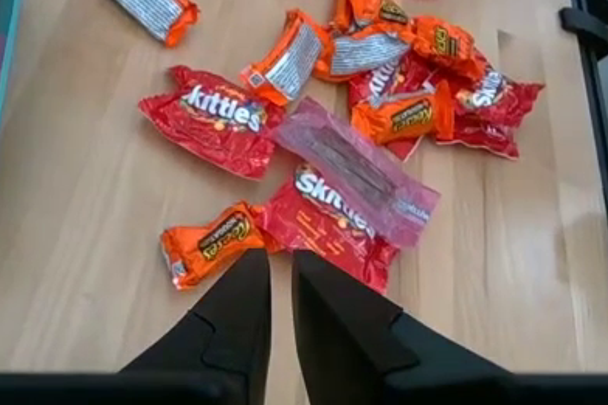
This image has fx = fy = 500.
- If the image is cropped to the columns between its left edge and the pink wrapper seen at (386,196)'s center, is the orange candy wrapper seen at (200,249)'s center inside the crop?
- Yes.
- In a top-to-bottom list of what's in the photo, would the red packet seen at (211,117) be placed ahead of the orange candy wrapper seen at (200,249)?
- Yes.
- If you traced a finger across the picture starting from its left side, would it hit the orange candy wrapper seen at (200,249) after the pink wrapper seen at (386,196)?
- No.
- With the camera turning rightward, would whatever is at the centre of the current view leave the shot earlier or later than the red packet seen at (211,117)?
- Later.
